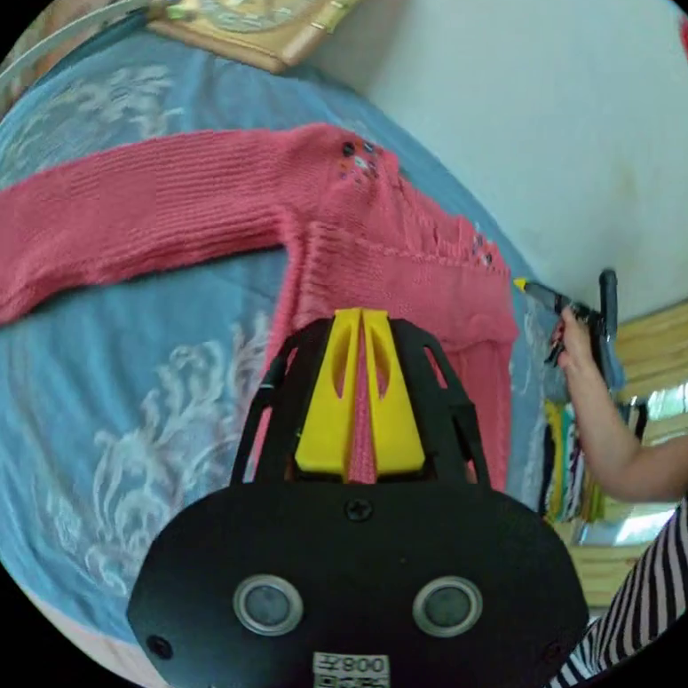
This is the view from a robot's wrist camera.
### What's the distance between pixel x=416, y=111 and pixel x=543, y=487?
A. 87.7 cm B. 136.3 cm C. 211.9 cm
B. 136.3 cm

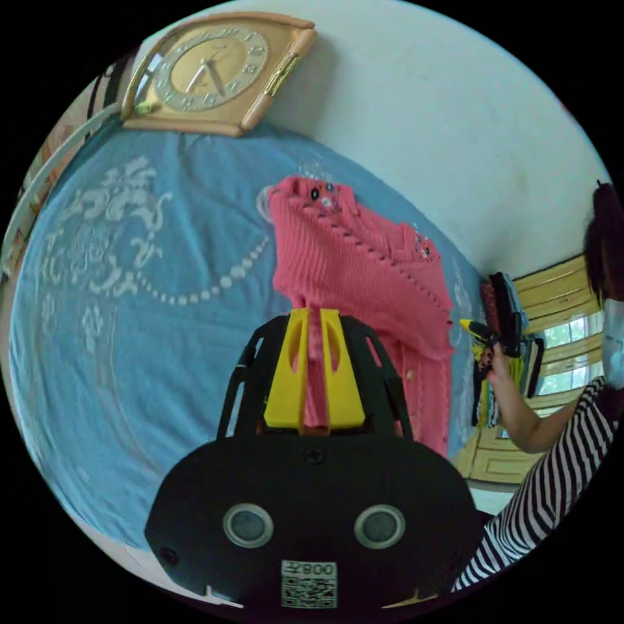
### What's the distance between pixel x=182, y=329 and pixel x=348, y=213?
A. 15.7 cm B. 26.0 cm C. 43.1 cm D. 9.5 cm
C. 43.1 cm

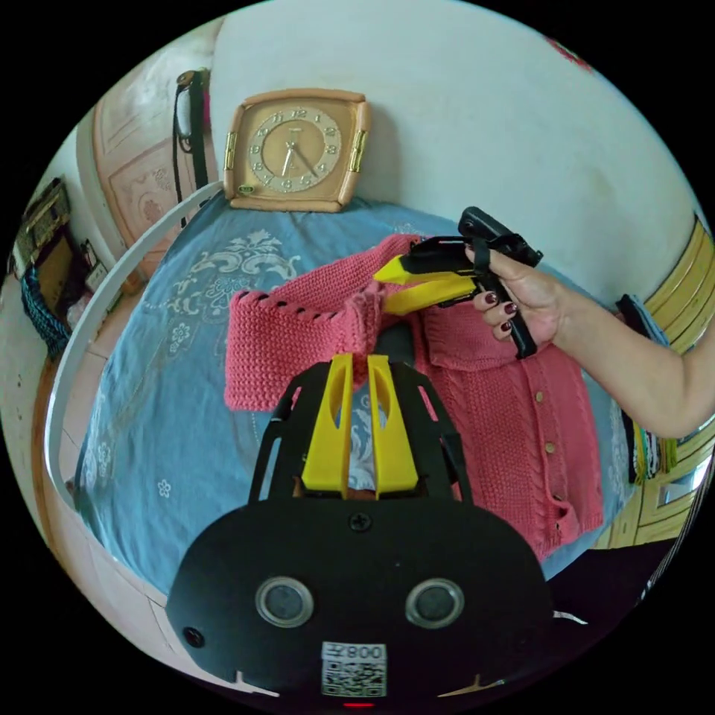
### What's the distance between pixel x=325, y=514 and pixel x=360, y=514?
0.9 cm

